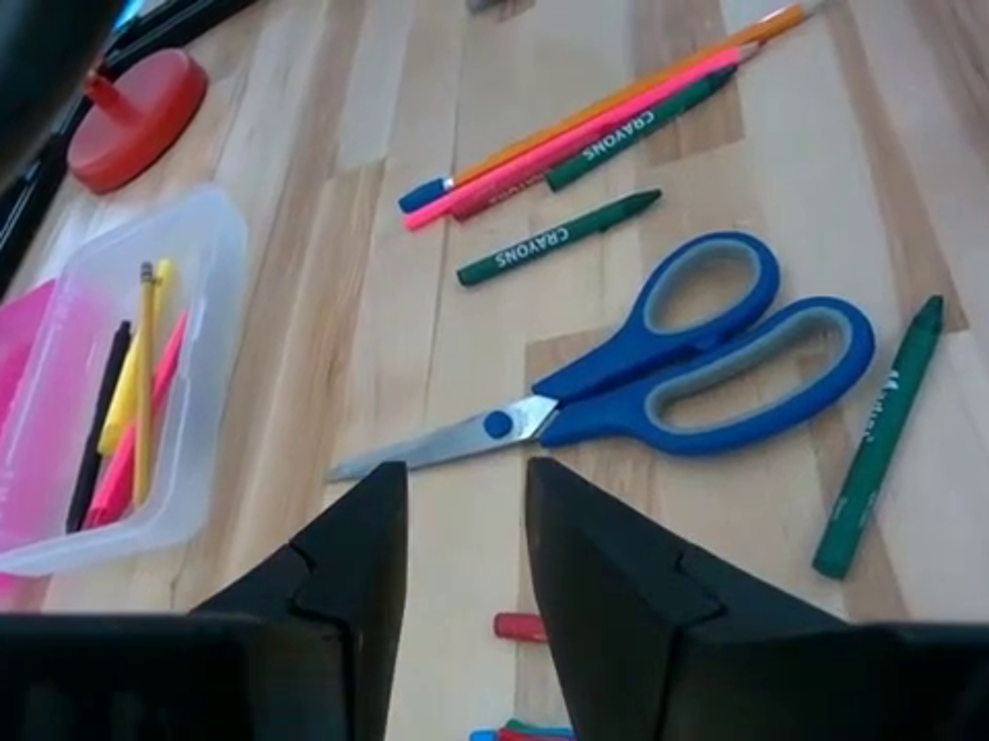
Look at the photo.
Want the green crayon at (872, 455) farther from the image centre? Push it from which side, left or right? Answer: left
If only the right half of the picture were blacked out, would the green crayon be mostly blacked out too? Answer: yes
